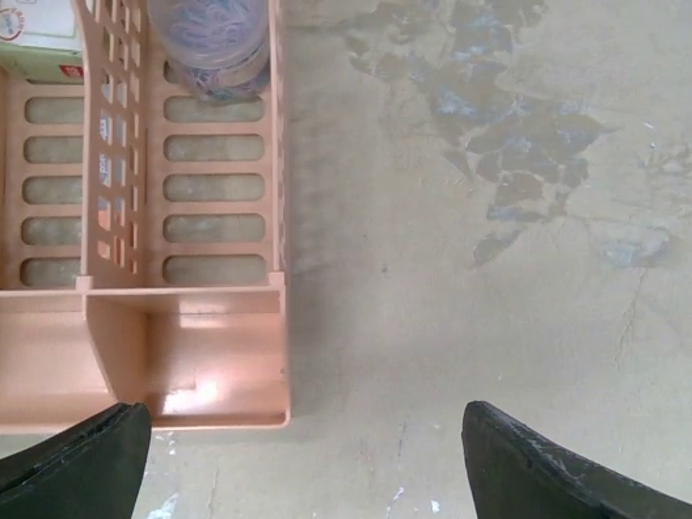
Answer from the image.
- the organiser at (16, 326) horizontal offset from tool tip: 17.0 cm left.
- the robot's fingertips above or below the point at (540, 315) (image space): Below.
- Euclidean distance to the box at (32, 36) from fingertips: 27.6 cm.
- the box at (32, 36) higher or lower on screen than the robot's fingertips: Higher.
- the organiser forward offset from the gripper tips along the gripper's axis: 12.8 cm.
